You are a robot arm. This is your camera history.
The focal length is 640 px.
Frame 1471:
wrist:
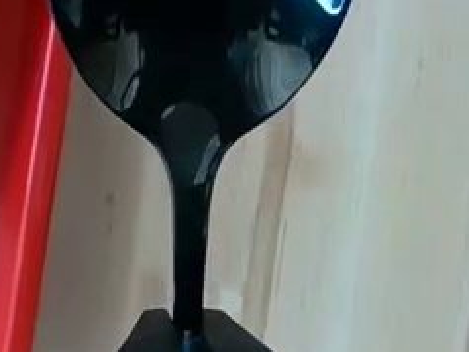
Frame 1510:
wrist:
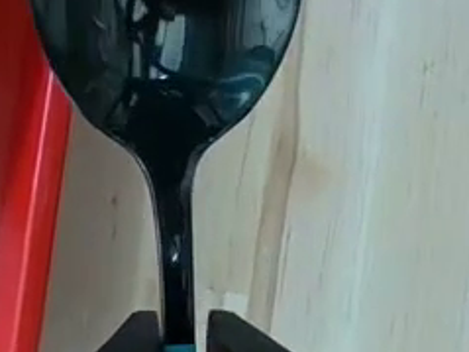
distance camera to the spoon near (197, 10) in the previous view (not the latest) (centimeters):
9
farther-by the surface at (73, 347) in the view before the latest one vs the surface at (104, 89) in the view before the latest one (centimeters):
14
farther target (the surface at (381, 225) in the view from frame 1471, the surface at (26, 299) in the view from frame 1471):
surface at (381, 225) in the view from frame 1471
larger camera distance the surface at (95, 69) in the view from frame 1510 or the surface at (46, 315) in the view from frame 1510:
surface at (46, 315) in the view from frame 1510
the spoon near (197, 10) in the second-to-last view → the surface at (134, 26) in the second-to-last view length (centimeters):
1
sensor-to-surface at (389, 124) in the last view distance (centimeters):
27
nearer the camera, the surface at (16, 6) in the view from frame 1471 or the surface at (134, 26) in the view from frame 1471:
surface at (134, 26) in the view from frame 1471
